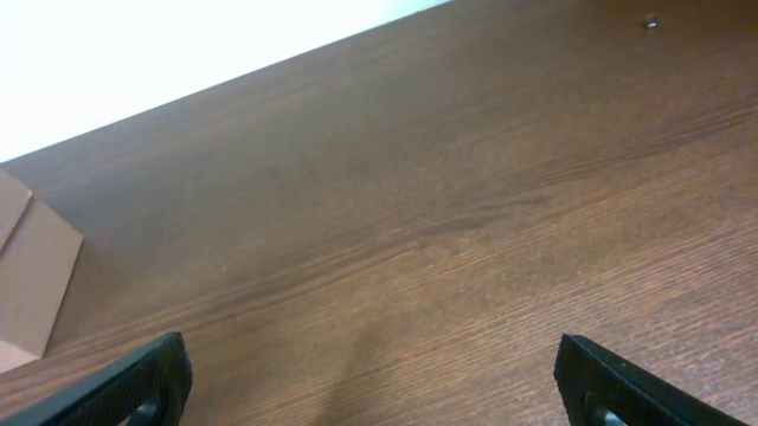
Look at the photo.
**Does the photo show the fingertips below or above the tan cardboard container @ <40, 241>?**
Below.

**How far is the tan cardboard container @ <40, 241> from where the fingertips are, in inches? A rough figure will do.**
About 14 inches.

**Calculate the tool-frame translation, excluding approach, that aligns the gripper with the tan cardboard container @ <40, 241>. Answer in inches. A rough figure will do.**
11 inches left / 3 inches down.

